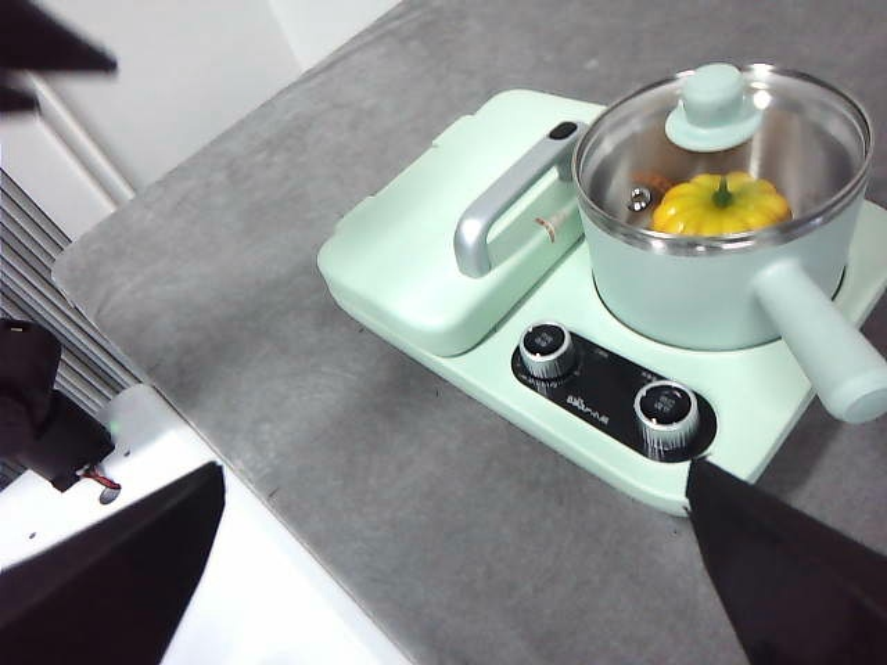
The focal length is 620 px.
**Question:** Suppose the chrome handle at column 552, row 151 slid a tiny bit left within the picture. Would its on-screen distance from the lid at column 768, row 183 grow?
**Answer:** yes

**Question:** Suppose something hits the lid at column 768, row 183 on the side next to the chrome handle at column 552, row 151. Does the lid at column 768, row 183 move left or right in the image?
**Answer:** right

